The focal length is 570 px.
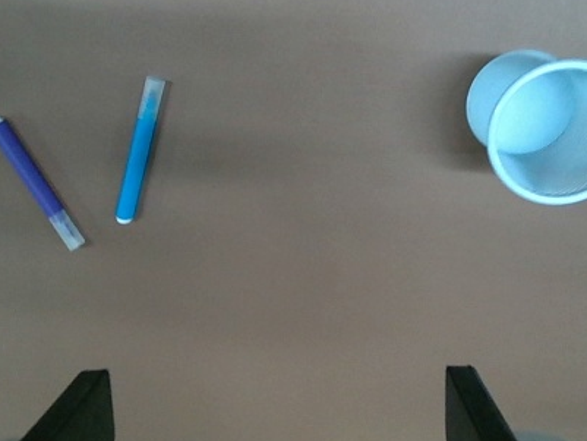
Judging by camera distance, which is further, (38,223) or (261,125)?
(38,223)

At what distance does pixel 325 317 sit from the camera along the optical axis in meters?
0.518

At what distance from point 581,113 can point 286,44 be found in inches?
8.78

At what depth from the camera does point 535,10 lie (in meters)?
0.391

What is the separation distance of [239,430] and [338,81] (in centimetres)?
36.1

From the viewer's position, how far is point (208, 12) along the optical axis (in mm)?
429

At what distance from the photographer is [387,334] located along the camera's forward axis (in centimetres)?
51.6

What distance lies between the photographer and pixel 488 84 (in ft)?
1.234

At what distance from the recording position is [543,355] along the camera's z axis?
50.0cm

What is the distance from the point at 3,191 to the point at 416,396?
422 millimetres

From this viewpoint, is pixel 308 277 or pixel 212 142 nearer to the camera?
pixel 212 142

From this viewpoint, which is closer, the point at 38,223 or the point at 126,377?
the point at 38,223

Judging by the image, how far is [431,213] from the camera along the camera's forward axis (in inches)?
18.27

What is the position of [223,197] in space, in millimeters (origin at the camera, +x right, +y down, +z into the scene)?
(-60, -21, 488)

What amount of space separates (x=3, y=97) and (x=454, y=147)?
0.380 m

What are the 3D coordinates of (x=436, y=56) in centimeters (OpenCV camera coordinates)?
(10.8, -12.4, 41.4)

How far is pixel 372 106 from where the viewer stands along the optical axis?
43.7cm
